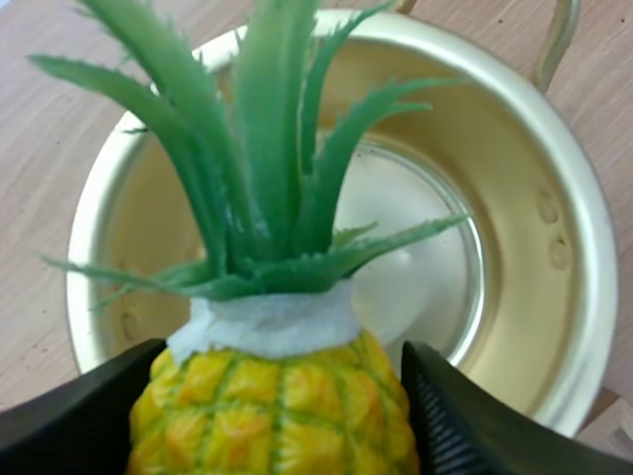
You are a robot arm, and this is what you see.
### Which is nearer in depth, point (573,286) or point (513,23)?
point (573,286)

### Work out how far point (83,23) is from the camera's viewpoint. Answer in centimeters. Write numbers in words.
twenty-three centimetres

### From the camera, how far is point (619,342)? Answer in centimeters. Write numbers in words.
nineteen centimetres

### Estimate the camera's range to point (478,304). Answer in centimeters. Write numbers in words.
nineteen centimetres

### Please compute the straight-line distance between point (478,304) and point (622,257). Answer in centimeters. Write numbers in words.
seven centimetres

